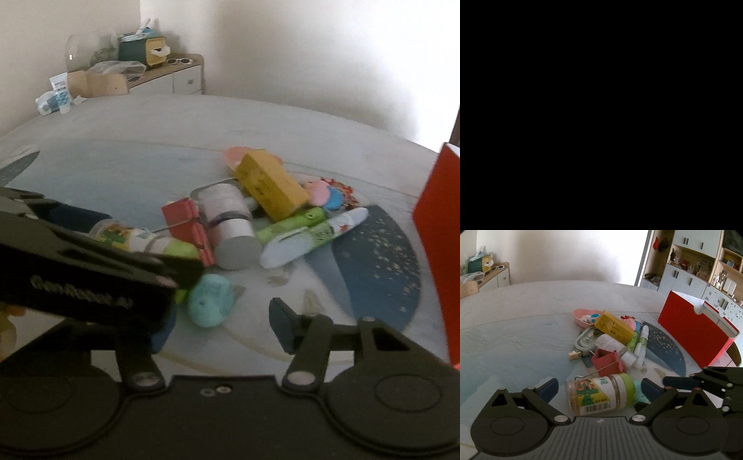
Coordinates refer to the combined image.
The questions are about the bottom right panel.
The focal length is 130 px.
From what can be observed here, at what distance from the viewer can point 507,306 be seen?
1.021ft

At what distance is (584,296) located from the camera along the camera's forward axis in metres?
0.41

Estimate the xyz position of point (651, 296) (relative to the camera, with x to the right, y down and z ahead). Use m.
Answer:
(0.241, -0.244, 0.555)

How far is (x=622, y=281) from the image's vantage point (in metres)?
1.26

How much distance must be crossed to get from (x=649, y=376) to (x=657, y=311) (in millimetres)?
313

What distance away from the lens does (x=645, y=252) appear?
228.2cm

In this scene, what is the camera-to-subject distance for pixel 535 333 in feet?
0.81

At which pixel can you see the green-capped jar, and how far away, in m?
(599, 394), 0.131 m

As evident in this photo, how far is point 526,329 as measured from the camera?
0.825 ft

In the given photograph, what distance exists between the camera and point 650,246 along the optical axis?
2.13 meters

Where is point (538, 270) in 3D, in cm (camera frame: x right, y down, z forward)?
(-52.6, -66.8, 91.4)

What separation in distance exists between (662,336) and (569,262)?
3.453ft

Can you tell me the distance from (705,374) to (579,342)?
20.6cm

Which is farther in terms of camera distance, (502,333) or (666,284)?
(666,284)

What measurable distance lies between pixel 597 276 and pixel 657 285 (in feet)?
6.00

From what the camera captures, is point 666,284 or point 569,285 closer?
point 569,285

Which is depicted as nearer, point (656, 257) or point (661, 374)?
point (661, 374)

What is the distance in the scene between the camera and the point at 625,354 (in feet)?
0.62
